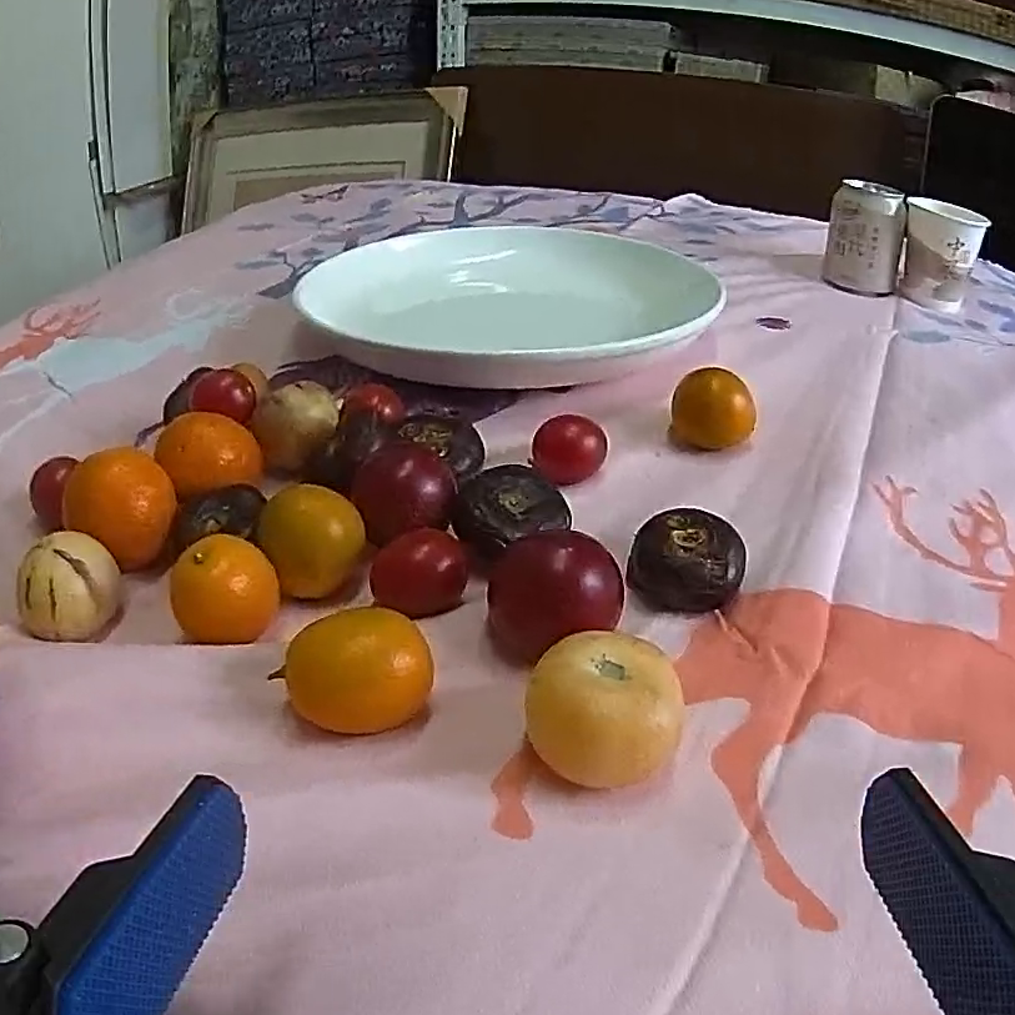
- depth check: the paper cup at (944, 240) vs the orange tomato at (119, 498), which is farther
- The paper cup.
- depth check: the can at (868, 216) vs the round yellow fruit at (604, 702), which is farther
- The can.
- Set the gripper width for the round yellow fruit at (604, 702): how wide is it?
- 4.0 centimeters.
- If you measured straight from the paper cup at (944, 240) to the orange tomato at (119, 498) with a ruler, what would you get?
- 58.4 centimeters.
